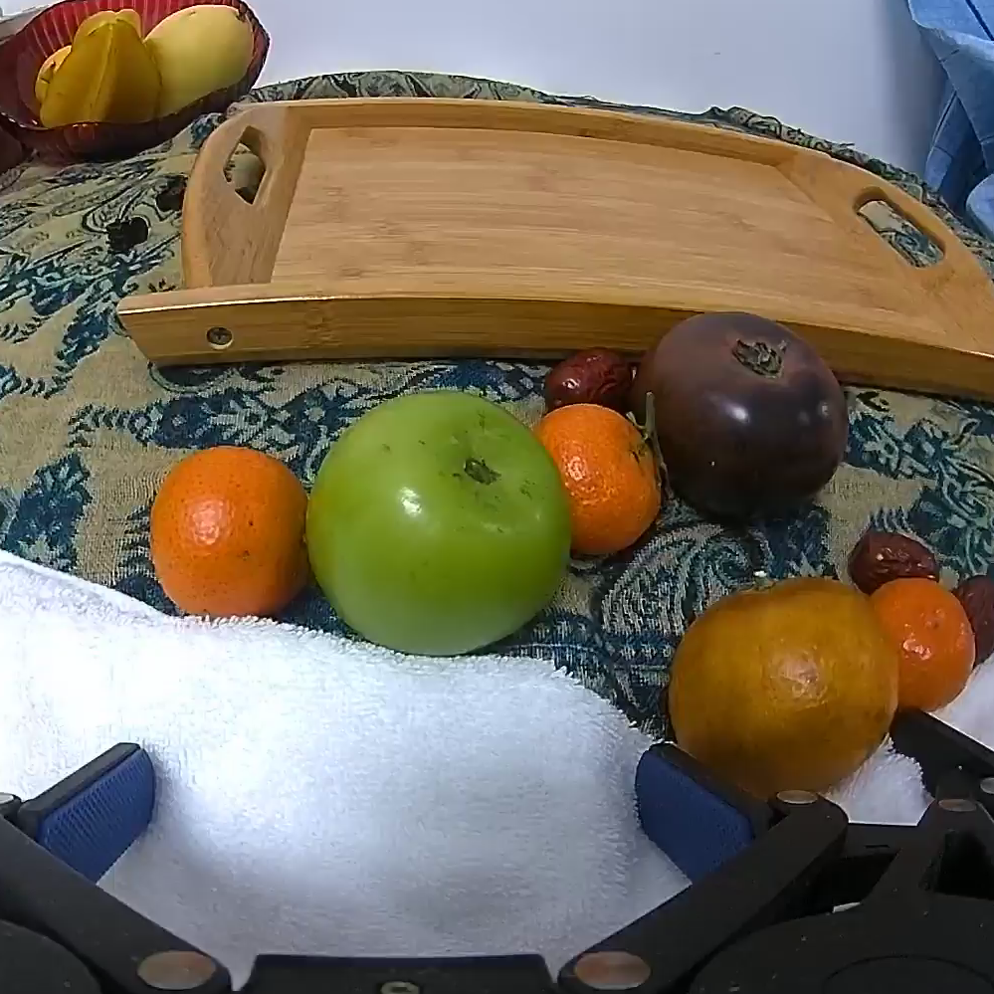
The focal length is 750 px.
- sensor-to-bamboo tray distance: 30.2 cm
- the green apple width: 5.6 cm
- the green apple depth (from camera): 14.4 cm
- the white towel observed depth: 15.3 cm
